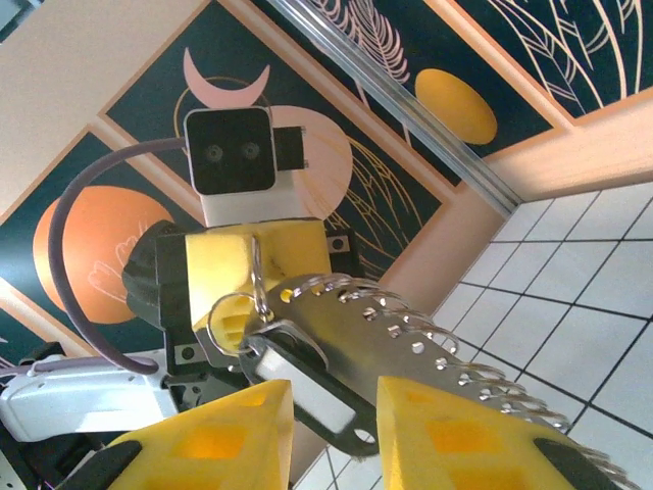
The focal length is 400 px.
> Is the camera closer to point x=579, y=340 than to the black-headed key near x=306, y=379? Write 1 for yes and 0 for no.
0
